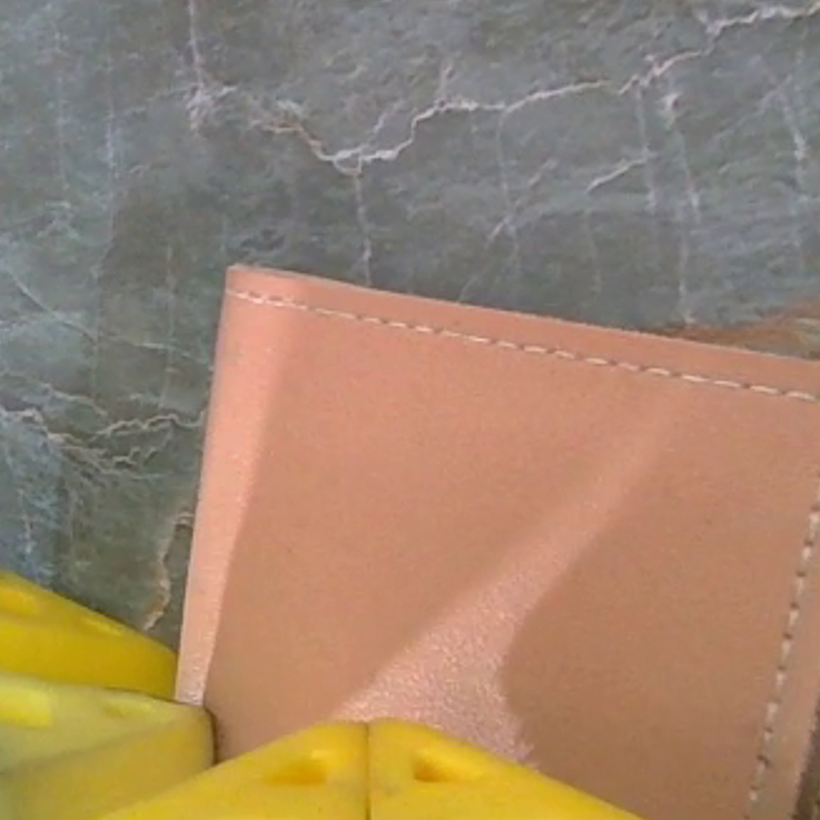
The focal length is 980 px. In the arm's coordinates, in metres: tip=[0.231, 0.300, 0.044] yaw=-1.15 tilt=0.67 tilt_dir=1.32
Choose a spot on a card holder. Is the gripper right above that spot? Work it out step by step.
Card holder: pixel (623, 560)
Going straight down, the gripper lands at: (439, 728)
Offset right in the picture ≈ 0.019 m
Offset up in the picture ≈ 0.021 m
Picture right, in the arm's axes = (cos(yaw), sin(yaw)) = (cos(-1.15), sin(-1.15)) = (0.408, -0.913)
Picture up, in the arm's axes = (-sin(yaw), cos(yaw)) = (0.913, 0.408)
Move = offset right × picture right + offset up × picture up = 0.019 × (0.408, -0.913) + 0.021 × (0.913, 0.408) = (0.027, -0.009) m
Target = tip + move = (0.231, 0.300) + (0.027, -0.009) = (0.258, 0.291) m
Distance to move = √(0.027² + (-0.009)²) = 0.028 m
Lined up (within 0.02 m)? 0.028 ≥ 0.02, so no
